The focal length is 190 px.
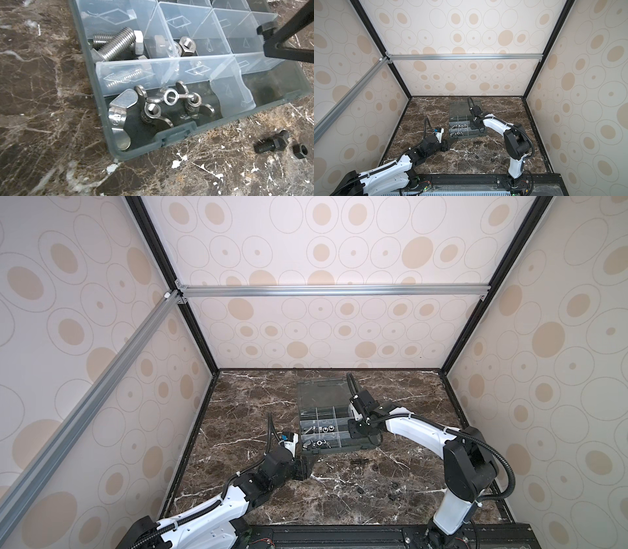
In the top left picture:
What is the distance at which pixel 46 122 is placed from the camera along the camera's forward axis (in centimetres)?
18.2

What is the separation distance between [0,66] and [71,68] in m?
0.051

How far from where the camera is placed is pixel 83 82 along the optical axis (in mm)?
207

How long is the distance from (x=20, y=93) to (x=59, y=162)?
0.214 feet

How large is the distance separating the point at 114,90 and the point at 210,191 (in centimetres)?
14.2

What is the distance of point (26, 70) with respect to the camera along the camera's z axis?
19.6 centimetres

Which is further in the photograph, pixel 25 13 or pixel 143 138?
pixel 25 13

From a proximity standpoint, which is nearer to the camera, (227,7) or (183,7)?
(183,7)

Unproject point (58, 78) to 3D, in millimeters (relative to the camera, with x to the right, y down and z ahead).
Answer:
(-89, -16, 201)

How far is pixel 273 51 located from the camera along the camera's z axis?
206 mm

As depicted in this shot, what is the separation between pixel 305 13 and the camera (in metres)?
0.167

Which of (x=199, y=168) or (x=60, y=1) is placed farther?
(x=60, y=1)

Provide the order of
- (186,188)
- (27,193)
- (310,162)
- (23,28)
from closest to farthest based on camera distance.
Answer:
(27,193) → (186,188) → (23,28) → (310,162)

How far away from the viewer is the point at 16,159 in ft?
0.545

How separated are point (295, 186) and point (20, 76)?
344mm

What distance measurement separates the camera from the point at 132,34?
0.207 metres

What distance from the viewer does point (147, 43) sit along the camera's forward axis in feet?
0.774

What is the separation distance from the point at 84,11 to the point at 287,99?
0.253m

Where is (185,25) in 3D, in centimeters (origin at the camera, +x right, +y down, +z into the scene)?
(3.8, -8.5, 24.6)

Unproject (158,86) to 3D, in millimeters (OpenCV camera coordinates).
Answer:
(3, -11, 221)

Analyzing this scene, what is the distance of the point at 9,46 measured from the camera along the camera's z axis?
0.201 meters

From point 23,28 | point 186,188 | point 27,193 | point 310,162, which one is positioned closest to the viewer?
point 27,193

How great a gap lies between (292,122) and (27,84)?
1.169 ft
